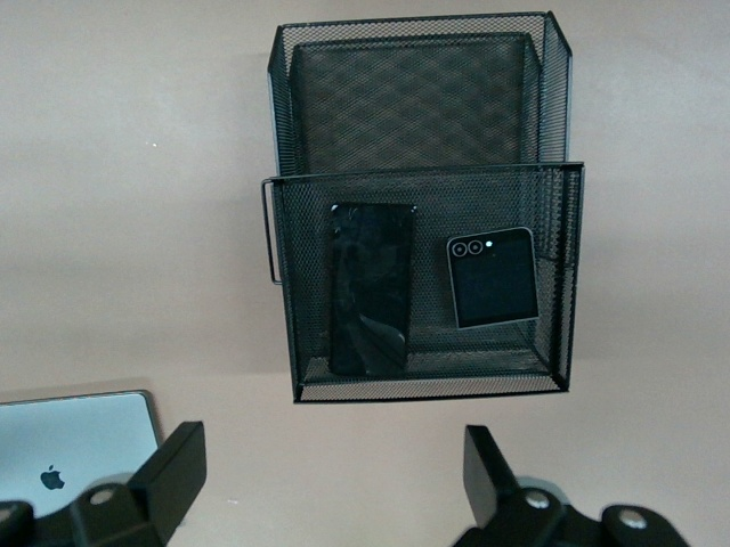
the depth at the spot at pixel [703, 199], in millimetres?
The camera is 502 millimetres from the spot at pixel [703, 199].
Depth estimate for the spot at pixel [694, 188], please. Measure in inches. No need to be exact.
About 20 inches.
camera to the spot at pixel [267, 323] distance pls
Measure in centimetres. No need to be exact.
Roughly 54 centimetres from the viewpoint.
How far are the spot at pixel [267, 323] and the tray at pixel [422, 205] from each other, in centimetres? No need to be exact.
Straight line: 26 centimetres.
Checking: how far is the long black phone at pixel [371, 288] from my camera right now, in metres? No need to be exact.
About 0.38 metres.
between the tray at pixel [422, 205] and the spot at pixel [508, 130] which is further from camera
The spot at pixel [508, 130] is further away.
